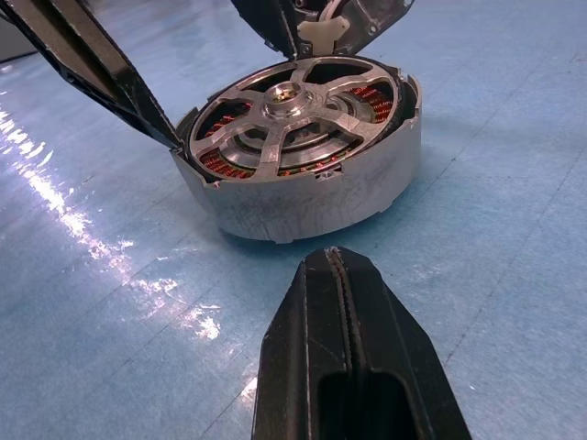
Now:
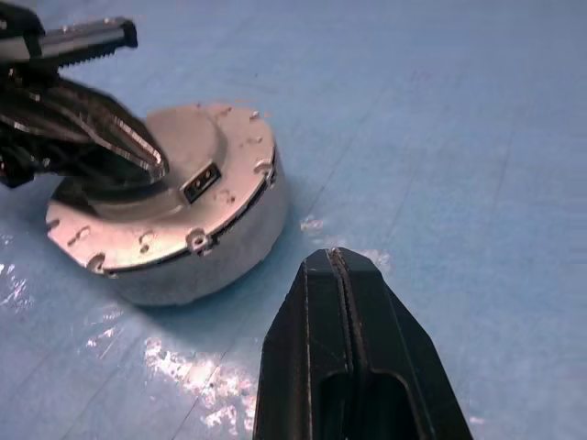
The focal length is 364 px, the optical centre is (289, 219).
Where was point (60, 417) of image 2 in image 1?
[128, 339]
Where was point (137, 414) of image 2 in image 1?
[207, 354]
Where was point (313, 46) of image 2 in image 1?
[447, 34]
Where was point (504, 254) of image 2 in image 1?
out of view
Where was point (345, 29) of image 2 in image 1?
[487, 19]
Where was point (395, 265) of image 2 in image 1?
[555, 245]
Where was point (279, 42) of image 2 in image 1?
[408, 31]
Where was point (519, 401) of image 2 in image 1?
out of view
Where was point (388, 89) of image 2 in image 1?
[542, 71]
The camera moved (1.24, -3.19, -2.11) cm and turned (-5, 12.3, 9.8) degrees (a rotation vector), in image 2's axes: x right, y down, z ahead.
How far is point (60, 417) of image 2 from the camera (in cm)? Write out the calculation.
Same point in image 1: (128, 339)
Lens distortion: small
With the camera's turn undone = (128, 339) rotated by (5, -12.3, -9.8) degrees = (54, 352)
Disparity in y = 352 − 417 = -65 px
Pixels from centre = 352 − 219 = 133 px
Depth = (focal length × move down − pixels from centre × move ahead) ÷ disparity = (364 × (-3.19) − 133 × (-2.11)) ÷ (-65) = (-1161.16 − (-280.63)) ÷ (-65) = -880.53 ÷ (-65) = 13.5 cm
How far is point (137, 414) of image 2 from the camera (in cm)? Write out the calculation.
Same point in image 1: (207, 354)
Lens distortion: small
With the camera's turn undone = (207, 354) rotated by (5, -12.3, -9.8) degrees = (147, 346)
Disparity in y = 346 − 414 = -68 px
Pixels from centre = 346 − 219 = 127 px
Depth = (focal length × move down − pixels from centre × move ahead) ÷ disparity = (364 × (-3.19) − 127 × (-2.11)) ÷ (-68) = (-1161.16 − (-267.97)) ÷ (-68) = -893.19 ÷ (-68) = 13.1 cm
